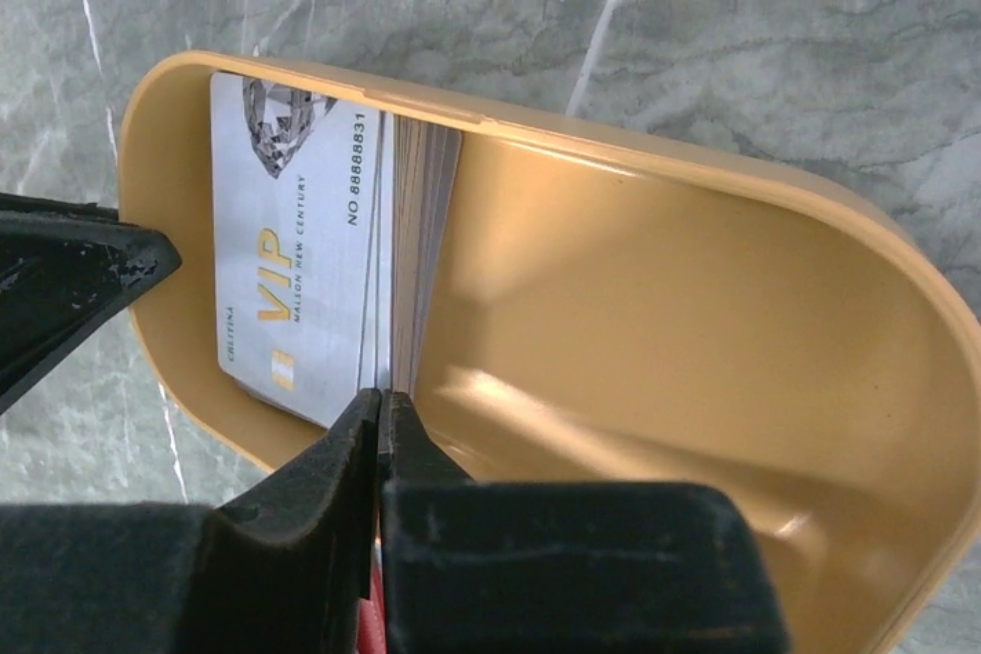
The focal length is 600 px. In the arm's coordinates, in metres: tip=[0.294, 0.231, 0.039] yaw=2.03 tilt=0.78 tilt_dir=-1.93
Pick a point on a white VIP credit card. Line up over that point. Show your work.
White VIP credit card: pixel (295, 138)
Where the gripper would land: (431, 373)
Gap right in the picture: about -0.022 m
Gap up in the picture: about 0.063 m
Picture right, in the arm's axes = (cos(yaw), sin(yaw)) = (cos(2.03), sin(2.03)) = (-0.443, 0.896)
Picture up, in the arm's axes = (-sin(yaw), cos(yaw)) = (-0.896, -0.443)
Move = gap right * picture right + gap up * picture up = -0.022 * (-0.443, 0.896) + 0.063 * (-0.896, -0.443) = (-0.047, -0.048) m
Target = tip + move = (0.294, 0.231) + (-0.047, -0.048) = (0.247, 0.183) m
Distance to move = sqrt((-0.047)^2 + (-0.048)^2) = 0.067 m
Lined up to begin with (within 0.02 m)? 0.067 >= 0.02, so no
